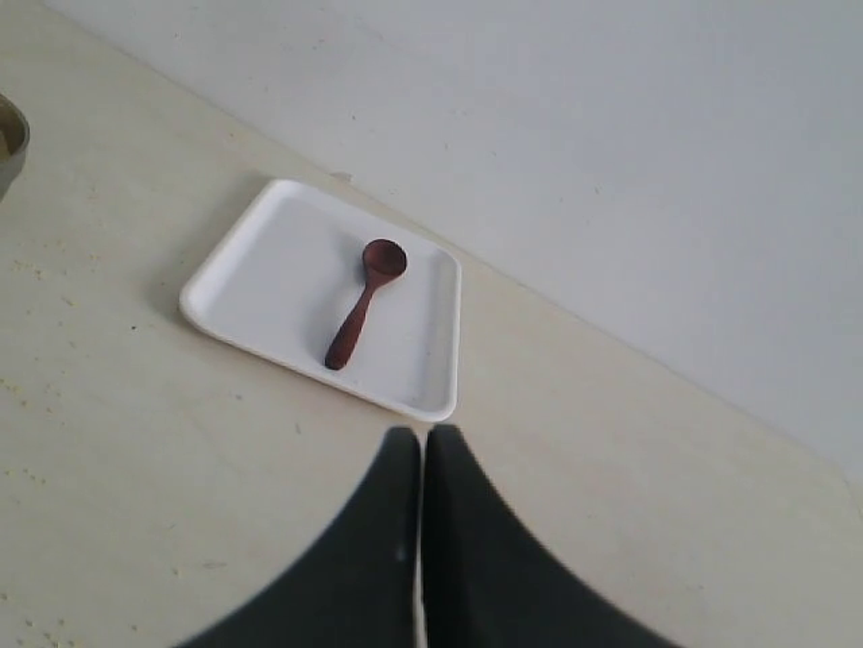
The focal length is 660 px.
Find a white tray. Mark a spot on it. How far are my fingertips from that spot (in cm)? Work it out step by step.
Where the fingertips would meet: at (425, 472), depth: about 12.0 cm
White tray: at (274, 290), depth: about 49.0 cm
Ahead = object depth - fingertip depth = 49.0 - 12.0 = 37.0 cm
Right of the fingertips: about -11.3 cm
Down from the fingertips: about -3.5 cm
Straight-line distance = sqrt(ahead^2 + right^2 + down^2) = sqrt(37.0^2 + (-11.3)^2 + (-3.5)^2) = 38.8 cm
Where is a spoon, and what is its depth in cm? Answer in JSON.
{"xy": [384, 259], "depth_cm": 57.4}
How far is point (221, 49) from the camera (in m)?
0.68
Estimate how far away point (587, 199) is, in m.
0.64
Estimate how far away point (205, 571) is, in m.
0.30
